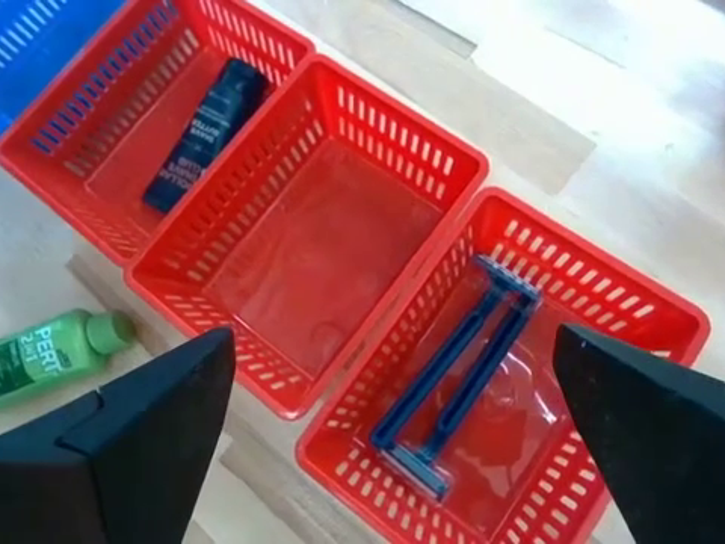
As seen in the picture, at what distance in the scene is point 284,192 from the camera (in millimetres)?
298

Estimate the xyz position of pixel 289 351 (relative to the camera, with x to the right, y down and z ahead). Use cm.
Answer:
(-4.1, 4.4, 27.5)

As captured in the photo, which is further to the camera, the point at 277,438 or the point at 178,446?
the point at 277,438

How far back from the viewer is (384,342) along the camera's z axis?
22.2cm

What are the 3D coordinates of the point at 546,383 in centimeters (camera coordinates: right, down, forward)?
(9.5, 5.8, 25.6)

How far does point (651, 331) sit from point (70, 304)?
0.321 meters

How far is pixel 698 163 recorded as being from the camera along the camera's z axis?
280 millimetres

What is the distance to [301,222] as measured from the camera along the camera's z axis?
293 mm

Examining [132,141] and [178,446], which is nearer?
[178,446]

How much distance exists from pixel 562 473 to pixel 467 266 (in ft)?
0.365

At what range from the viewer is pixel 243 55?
308mm

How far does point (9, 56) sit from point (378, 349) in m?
0.336

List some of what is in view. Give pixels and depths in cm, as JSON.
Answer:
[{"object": "dark tube", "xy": [201, 129], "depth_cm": 29.3}, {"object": "blue razor", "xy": [487, 358], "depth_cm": 25.5}]

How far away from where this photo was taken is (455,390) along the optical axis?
0.253 metres

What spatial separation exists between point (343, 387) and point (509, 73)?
0.727ft

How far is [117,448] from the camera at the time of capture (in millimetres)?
63

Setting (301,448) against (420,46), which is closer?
(301,448)

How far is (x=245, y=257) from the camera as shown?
29.1 centimetres
